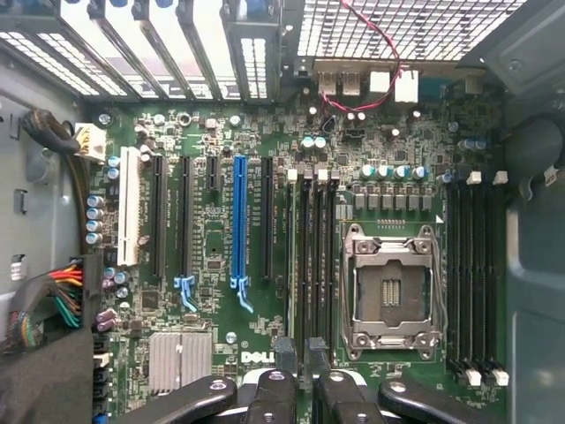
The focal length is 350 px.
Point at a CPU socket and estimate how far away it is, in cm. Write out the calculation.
Pixel: (389, 283)
Edges: (391, 237), (391, 349)
Size in the image = 349 - 237 = 112 px
Physical size ~ 8.5 cm
Distance from the camera = focal length * physical size / size in the image = 350 * 8.5 / 112 = 26.6 cm
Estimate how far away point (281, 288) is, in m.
0.27
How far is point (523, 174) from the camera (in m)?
0.26
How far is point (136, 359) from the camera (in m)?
0.26
